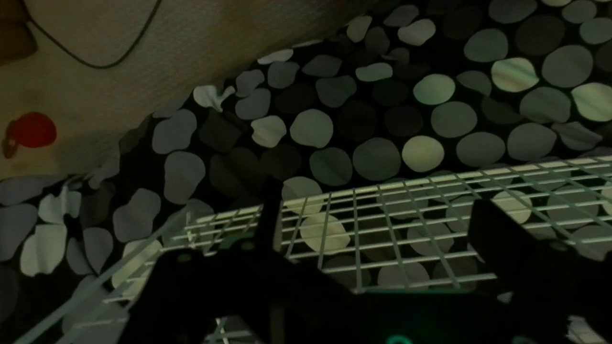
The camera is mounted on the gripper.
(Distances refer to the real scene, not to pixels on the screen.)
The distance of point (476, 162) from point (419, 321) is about 30.5cm.
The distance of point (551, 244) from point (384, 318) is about 7.6cm.
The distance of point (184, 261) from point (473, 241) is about 12.3cm.
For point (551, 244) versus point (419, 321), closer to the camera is point (419, 321).
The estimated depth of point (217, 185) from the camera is 40.8cm.
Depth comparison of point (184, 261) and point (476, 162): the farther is point (476, 162).
